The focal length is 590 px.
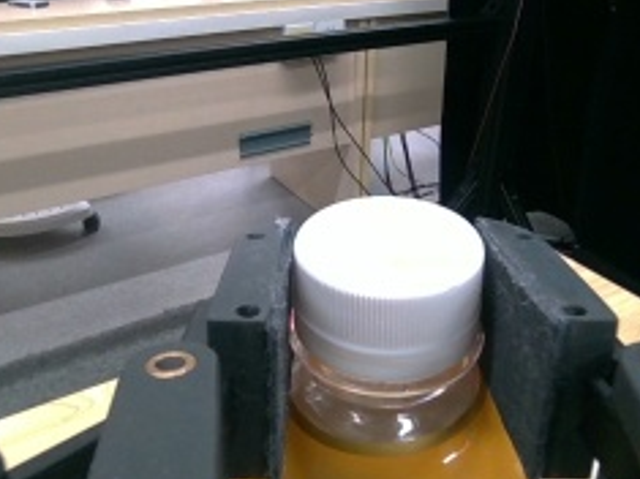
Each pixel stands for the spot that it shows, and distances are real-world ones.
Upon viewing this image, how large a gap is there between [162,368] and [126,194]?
220.0 centimetres

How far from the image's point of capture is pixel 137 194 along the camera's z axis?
215.2 cm

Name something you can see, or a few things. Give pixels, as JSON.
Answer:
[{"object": "white cap", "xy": [388, 276]}]

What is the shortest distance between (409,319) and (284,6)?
142.1 cm

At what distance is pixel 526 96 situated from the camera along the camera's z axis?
1.465 metres

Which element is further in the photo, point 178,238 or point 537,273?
point 178,238

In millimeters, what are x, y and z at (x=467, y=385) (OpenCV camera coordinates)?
(21, 21, 85)

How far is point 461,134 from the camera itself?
4.903 feet

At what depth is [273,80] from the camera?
1502 mm

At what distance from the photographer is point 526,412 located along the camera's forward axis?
0.248 feet

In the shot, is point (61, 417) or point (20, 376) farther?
point (20, 376)

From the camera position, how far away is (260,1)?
139.5cm

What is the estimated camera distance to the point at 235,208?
206.0 centimetres

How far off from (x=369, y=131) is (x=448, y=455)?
1688mm

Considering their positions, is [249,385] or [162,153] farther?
[162,153]

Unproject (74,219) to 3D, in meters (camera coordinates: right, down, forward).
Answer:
(-0.762, -0.063, 1.839)

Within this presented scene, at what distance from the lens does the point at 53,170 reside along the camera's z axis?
1.336m
